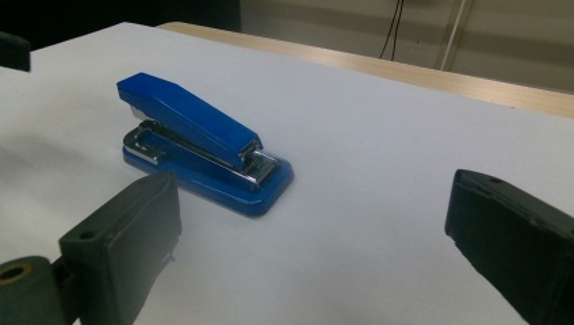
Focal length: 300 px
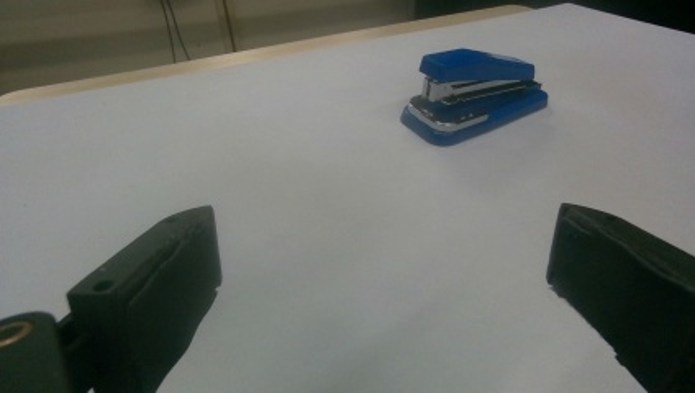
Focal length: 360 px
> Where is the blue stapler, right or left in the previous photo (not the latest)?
left
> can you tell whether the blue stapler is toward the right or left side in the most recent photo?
right
